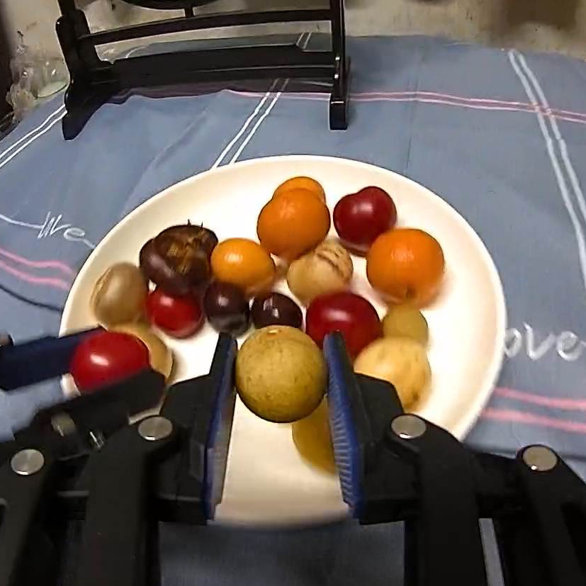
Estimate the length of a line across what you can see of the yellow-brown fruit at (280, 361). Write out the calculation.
Actual size ≈ 2.6 cm
Edges: (280, 324), (280, 423)
Size in pixels = 423 - 324 = 99 px
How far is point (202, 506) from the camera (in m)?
0.064
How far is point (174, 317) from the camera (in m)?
0.241
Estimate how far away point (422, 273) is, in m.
0.226
